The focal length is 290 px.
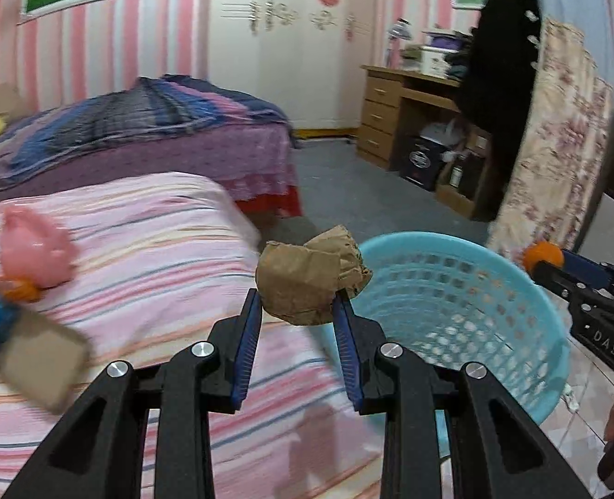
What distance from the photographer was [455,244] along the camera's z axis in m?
0.31

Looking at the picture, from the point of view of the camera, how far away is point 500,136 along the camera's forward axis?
1.05 metres

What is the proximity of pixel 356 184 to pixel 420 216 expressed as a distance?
468 mm

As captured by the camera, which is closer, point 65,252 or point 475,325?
point 65,252

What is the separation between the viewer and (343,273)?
117 millimetres

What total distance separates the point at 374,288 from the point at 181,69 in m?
2.76

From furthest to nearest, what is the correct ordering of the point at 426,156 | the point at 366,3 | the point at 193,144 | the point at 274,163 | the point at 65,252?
the point at 366,3 → the point at 426,156 → the point at 274,163 → the point at 193,144 → the point at 65,252

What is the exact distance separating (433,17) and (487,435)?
267.5 centimetres

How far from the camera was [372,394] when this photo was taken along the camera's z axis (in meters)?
0.07

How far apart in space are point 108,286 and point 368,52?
292.6 centimetres

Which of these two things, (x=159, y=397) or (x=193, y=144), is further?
(x=193, y=144)

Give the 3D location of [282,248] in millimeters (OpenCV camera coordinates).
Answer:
(-10, 0, 118)

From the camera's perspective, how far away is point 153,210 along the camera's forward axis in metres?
0.31

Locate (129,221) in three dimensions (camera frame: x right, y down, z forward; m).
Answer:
(-0.207, -0.029, 0.287)

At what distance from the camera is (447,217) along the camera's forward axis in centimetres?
147.5

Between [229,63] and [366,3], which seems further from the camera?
[366,3]

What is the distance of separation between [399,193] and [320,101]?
128.1 centimetres

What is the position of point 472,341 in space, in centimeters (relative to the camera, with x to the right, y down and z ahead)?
(22.5, 12.9, 32.8)

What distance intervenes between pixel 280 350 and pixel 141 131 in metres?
0.80

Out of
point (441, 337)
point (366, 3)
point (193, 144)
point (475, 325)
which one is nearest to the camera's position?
point (475, 325)

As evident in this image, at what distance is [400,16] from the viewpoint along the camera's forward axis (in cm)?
186.5

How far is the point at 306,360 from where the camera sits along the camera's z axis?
0.19m

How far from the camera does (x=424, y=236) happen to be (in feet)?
1.03
